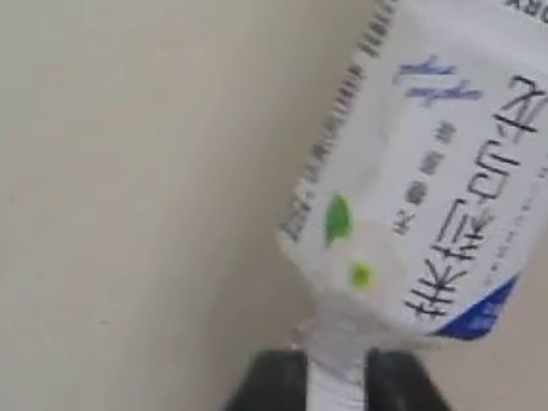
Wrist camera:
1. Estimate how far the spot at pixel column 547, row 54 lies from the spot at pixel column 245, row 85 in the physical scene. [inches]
~4.2 in
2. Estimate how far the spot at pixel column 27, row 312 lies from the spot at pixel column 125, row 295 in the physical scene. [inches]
~1.4 in
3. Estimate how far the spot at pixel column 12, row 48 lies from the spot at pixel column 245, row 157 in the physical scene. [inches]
~3.3 in
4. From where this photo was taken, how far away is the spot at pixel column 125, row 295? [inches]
~12.0 in
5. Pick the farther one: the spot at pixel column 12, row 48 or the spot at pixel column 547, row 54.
the spot at pixel column 12, row 48
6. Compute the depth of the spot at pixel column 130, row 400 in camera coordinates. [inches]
~12.3 in
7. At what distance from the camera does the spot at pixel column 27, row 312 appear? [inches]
~12.4 in
